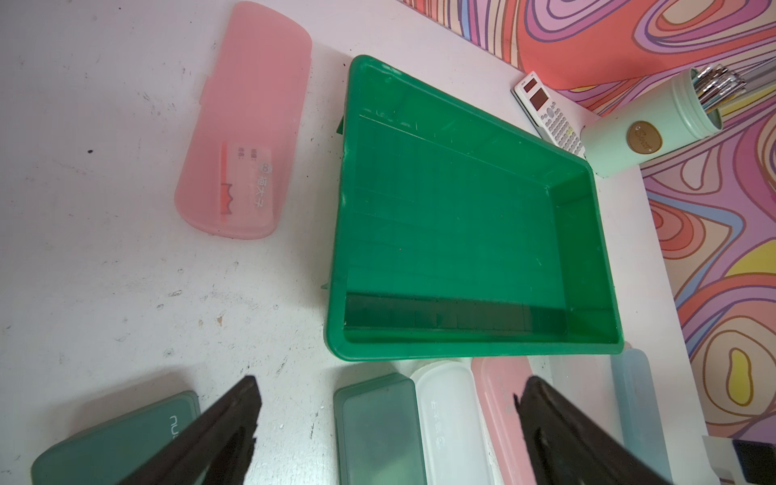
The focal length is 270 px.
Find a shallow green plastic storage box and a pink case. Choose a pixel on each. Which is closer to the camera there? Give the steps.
Shallow green plastic storage box: at (470, 266), depth ≈ 32.3 cm
Pink case: at (235, 174), depth ≈ 21.8 cm
Compare the depths: 21.8 < 32.3
Closer to the camera: pink case
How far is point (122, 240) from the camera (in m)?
0.191
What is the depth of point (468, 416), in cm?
27.2
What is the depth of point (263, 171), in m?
0.228
